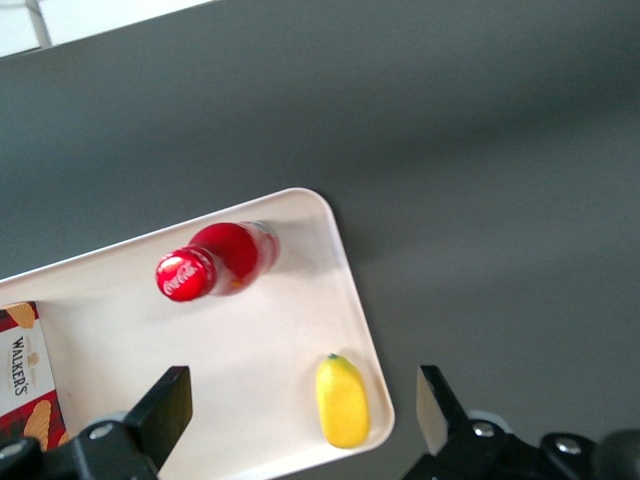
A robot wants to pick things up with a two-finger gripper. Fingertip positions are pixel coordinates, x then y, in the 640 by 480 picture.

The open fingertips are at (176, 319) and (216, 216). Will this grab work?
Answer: Yes

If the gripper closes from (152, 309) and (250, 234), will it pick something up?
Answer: Yes

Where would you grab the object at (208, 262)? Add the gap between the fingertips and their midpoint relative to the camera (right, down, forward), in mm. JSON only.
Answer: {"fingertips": [[189, 208], [239, 320]], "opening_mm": 75, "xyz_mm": [-67, 15, 235]}

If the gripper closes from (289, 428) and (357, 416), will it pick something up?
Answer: No

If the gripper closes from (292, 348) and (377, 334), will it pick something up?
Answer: No

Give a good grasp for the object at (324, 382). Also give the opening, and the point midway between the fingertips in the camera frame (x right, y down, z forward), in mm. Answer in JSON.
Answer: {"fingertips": [[308, 398], [376, 386]], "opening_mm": 66, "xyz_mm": [17, 145, 365]}

